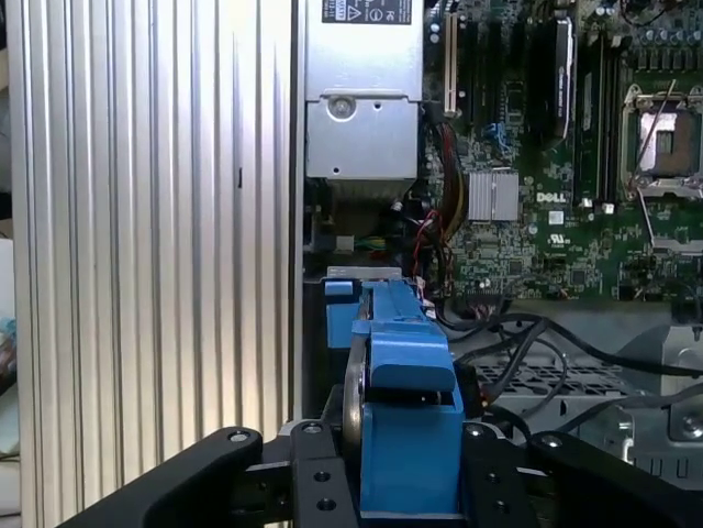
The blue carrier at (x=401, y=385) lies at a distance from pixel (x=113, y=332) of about 39.0 centimeters.
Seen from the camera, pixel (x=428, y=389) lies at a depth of 10.8 centimeters.
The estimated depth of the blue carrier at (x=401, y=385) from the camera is 10.8 centimeters.
